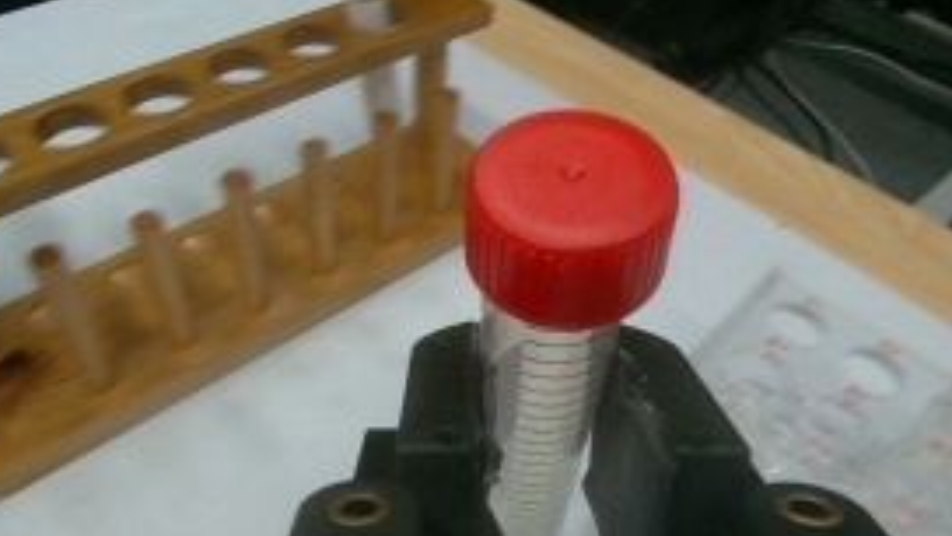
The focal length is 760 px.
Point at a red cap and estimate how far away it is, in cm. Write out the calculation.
Location: (572, 183)
Endpoints: (572, 113), (572, 327)
Size in pixels = 327 − 113 = 214 px
Actual size ≈ 1.8 cm
Distance = focal length × actual size ÷ size in pixels = 760 × 1.8 ÷ 214 = 6.4 cm
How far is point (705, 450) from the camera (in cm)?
7.2
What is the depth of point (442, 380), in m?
0.087
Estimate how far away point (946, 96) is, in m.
1.671
